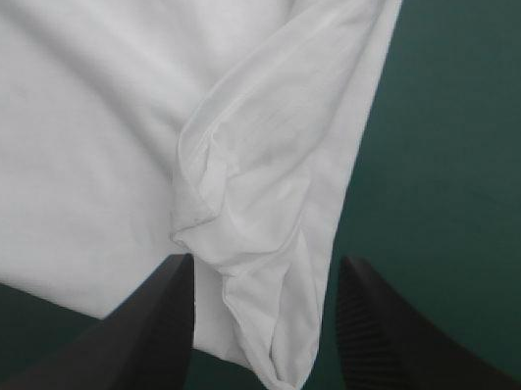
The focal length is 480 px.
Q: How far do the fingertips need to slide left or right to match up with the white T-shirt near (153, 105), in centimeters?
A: Estimate: 5.7 centimeters left.
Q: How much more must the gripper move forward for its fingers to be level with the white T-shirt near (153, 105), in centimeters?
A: It's 14.5 centimeters.
